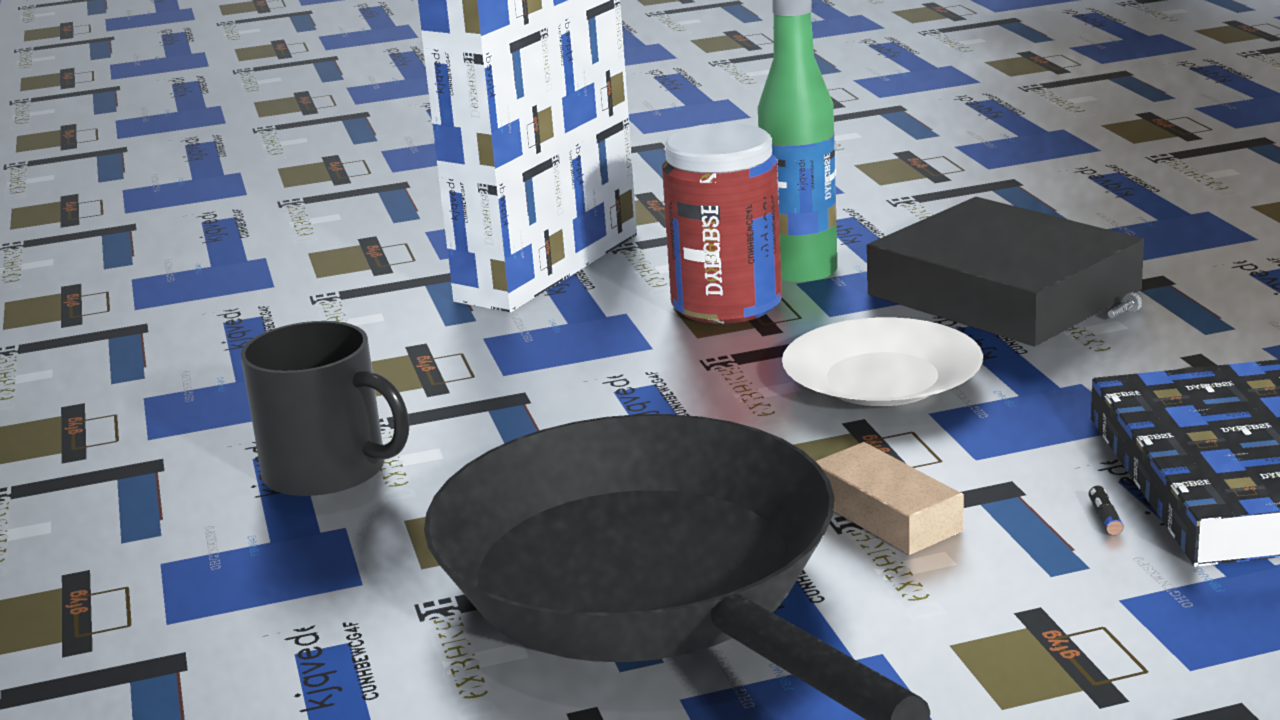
<question>What is the distance between the camera and the mug at pixel (318, 408)?
(A) 1.20 meters
(B) 0.82 meters</question>
<answer>A</answer>
<question>What is the depth value of the battery at pixel (1105, 510)?
(A) 2.92 meters
(B) 0.69 meters
(C) 1.11 meters
(D) 1.80 meters</question>
<answer>C</answer>
<question>Quick one: the box at pixel (1005, 269) or pixel (217, 527), which is farther out from the camera?
(A) the box at pixel (1005, 269)
(B) pixel (217, 527)</question>
<answer>A</answer>
<question>Between pixel (430, 197) and the box at pixel (1005, 269), what's the distance?
(A) 1.57 meters
(B) 0.98 meters
(C) 0.60 meters
(D) 0.37 meters</question>
<answer>C</answer>
